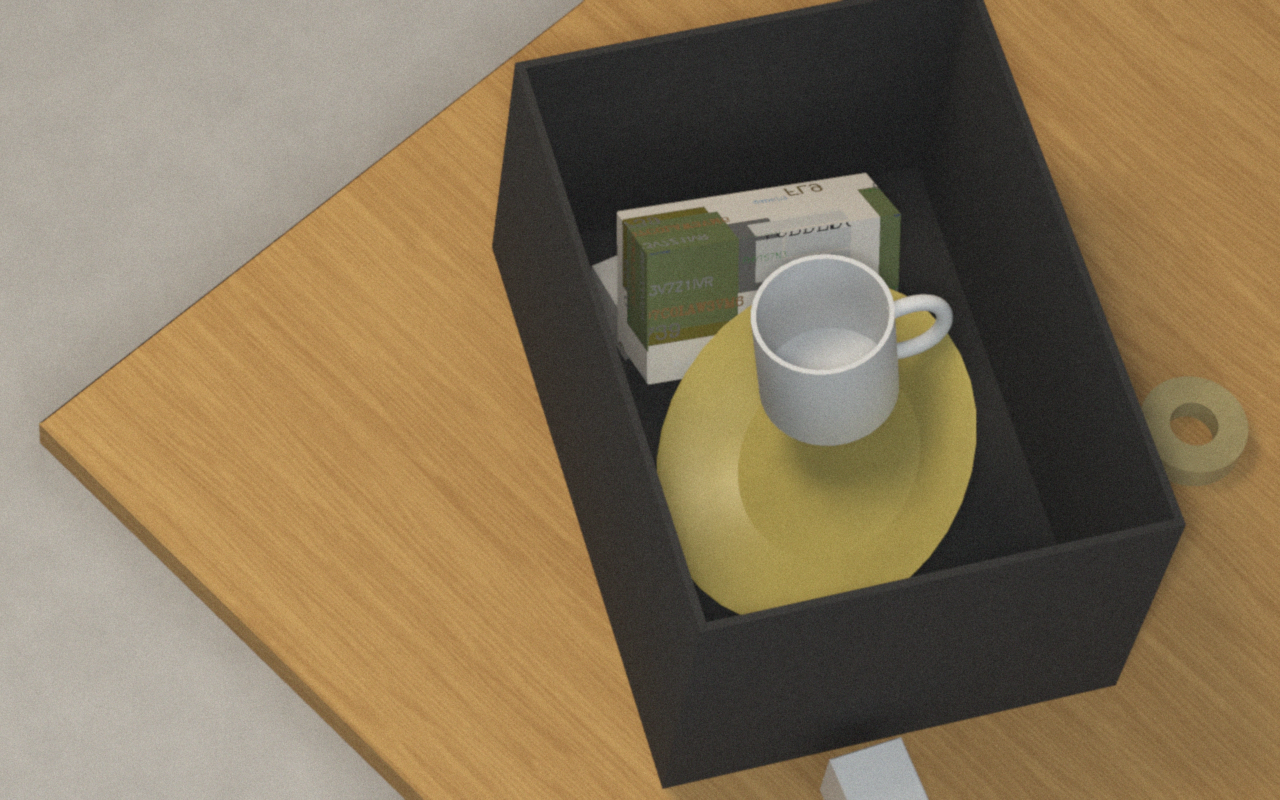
1. Depth reading at the box near (731, 258), in m? Just the number.
2.76
2. What is the depth value of the plate near (807, 497), in m? Just the number.
2.74
3. Could you estimate how far pixel (516, 587) is from the camera, in m? Just the number.
2.78
4. How far away does the mug near (833, 347) sit from the point where this was shot, in m? Just the number.
2.73
